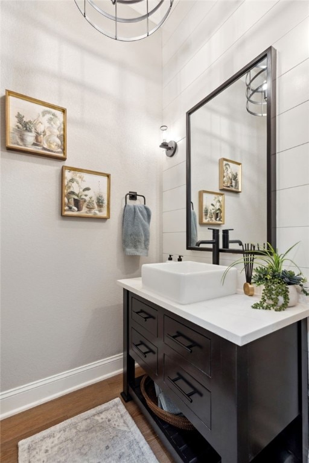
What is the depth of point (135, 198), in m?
1.890
